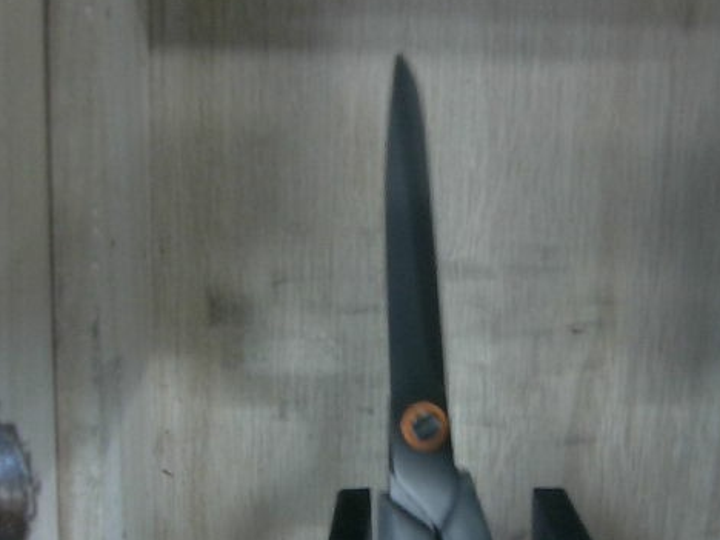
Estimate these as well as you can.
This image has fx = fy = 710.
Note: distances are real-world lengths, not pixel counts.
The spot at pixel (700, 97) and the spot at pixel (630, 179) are 2.8 centimeters apart.
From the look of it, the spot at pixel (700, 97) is 18.5 centimeters from the camera.
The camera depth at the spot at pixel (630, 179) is 18.8 centimeters.
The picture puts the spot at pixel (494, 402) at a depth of 19.6 centimeters.
